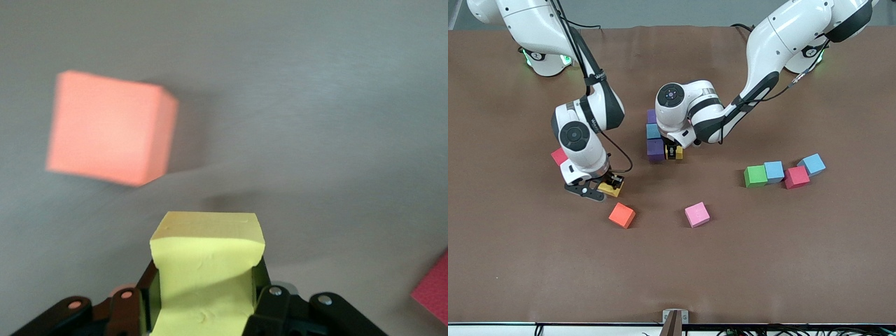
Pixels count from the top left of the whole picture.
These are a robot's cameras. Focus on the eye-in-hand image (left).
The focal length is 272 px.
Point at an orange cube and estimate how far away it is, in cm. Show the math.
Pixel: (108, 127)
Endpoints: (103, 179), (120, 80)
Apparent size = sqrt((120 - 103)^2 + (179 - 80)^2) = 100 px
Real size: about 6.1 cm
Depth = focal length * real size / apparent size = 272 * 6.1 / 100 = 16.6 cm
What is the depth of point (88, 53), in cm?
21.9
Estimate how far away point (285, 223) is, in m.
0.230
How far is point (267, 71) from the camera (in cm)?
22.0
